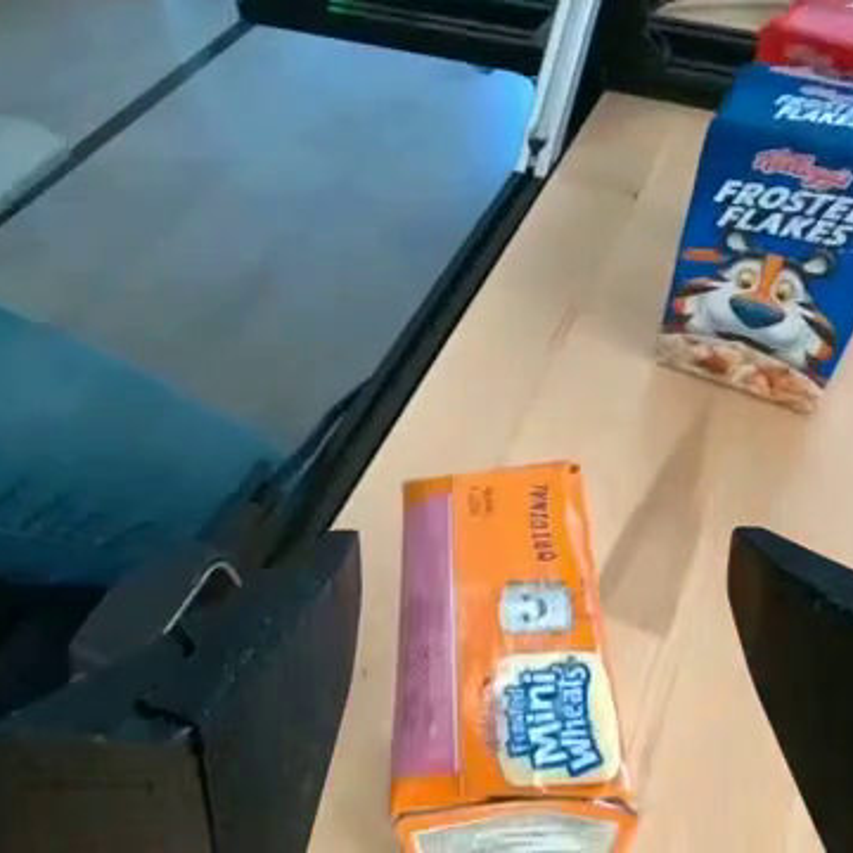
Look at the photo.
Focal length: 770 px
the on-screen vertical direction for getting the orange box located at x=510, y=780 to the blue cereal box located at x=823, y=150 is up
Judged by distance to the camera, the blue cereal box located at x=823, y=150 versus the orange box located at x=510, y=780 is farther.
Side of the blue cereal box located at x=823, y=150 the gripper is on (as seen in the image): left
For the orange box located at x=510, y=780 to get to the blue cereal box located at x=823, y=150, it must be dragged across the image to the right.
